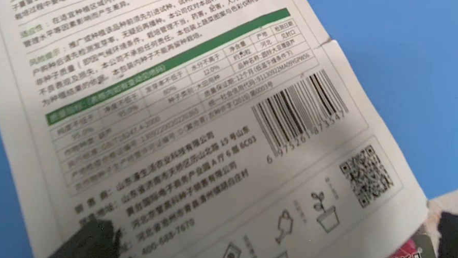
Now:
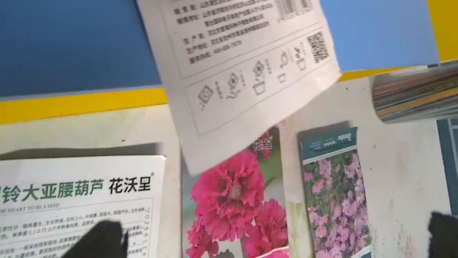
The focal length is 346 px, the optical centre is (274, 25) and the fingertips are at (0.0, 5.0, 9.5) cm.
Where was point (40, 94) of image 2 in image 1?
out of view
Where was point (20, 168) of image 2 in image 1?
out of view
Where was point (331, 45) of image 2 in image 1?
[399, 161]
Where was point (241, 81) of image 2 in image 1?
out of view
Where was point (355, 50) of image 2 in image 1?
out of view
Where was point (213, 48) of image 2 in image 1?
[140, 247]
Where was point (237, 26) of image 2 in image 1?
[187, 196]
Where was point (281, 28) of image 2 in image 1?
[276, 171]
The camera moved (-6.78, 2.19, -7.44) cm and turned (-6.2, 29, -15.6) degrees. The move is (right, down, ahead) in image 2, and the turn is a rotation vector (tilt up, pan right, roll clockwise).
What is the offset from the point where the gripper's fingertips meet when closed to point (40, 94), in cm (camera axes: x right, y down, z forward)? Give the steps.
Same point in image 1: out of view, so can't triangulate
Depth by eye ≈ 9.7 cm
Right of the camera = (x - centre x) × depth / focal length = (40 - 274) × 9.7 / 346 = -6.6 cm
Down from the camera = (y - centre y) × depth / focal length = (94 - 25) × 9.7 / 346 = 1.9 cm
From the fingertips = (right, down, depth) - fingertips = (-6.6, 1.9, 9.7) - (0.0, 5.0, 9.5) = (-6.6, -3.1, 0.2) cm
Is that point where the fingertips would close? no
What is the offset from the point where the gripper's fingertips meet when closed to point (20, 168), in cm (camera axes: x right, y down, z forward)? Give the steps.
Same point in image 1: out of view, so can't triangulate
Depth by eye ≈ 20.4 cm
Right of the camera ≈ -14.9 cm
Down from the camera ≈ 7.8 cm
From the fingertips = (right, down, depth) - fingertips = (-14.9, 7.8, 20.4) - (0.0, 5.0, 9.5) = (-14.9, 2.8, 10.9) cm
Is that point where the fingertips would close? no
